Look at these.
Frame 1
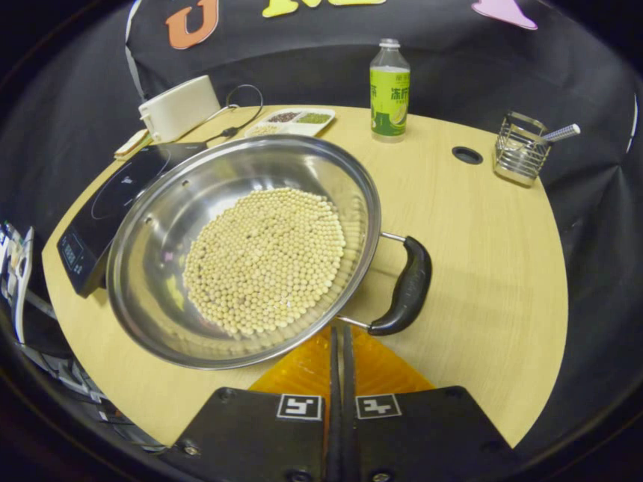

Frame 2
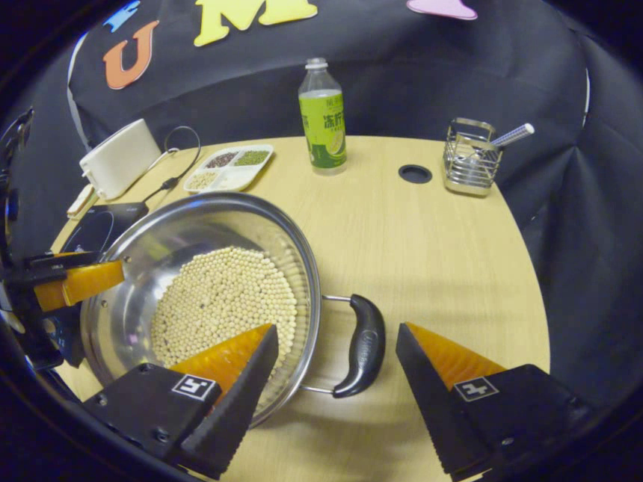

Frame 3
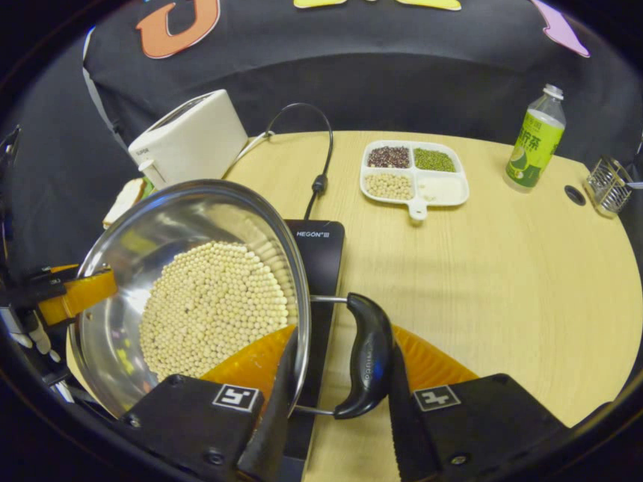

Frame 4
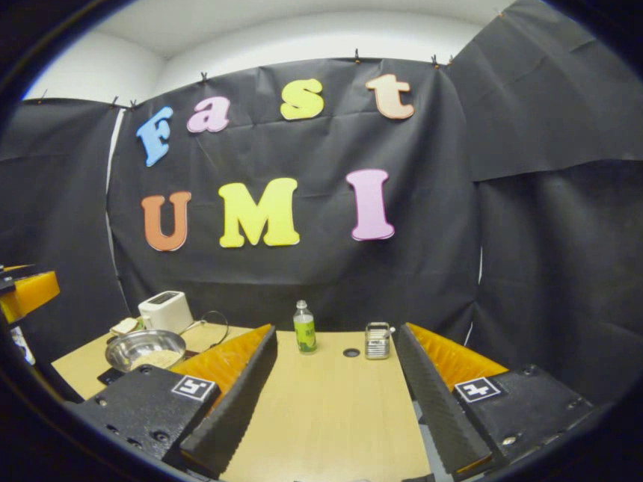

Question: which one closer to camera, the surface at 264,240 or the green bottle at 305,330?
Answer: the green bottle at 305,330

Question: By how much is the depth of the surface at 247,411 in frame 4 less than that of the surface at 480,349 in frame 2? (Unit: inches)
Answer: 3.4 inches

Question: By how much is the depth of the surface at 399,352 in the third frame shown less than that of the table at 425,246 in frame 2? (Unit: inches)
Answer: 6.2 inches

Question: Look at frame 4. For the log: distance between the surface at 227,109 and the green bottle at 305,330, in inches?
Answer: 45.6 inches

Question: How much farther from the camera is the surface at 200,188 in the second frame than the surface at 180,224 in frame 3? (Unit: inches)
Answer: 6.4 inches

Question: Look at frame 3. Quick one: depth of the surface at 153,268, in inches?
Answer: 9.1 inches

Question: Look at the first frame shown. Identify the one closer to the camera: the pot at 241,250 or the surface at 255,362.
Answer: the surface at 255,362

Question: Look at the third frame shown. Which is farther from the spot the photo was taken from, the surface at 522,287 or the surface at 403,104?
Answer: the surface at 403,104

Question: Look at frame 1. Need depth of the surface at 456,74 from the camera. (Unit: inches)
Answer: 15.0 inches

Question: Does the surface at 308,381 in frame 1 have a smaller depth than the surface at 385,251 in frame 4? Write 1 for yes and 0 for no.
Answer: 1

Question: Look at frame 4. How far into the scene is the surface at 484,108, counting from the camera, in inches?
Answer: 24.5 inches

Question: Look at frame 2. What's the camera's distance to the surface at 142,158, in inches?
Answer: 19.7 inches

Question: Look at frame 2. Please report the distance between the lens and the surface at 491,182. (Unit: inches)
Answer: 11.0 inches

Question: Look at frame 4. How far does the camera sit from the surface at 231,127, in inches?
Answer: 38.1 inches

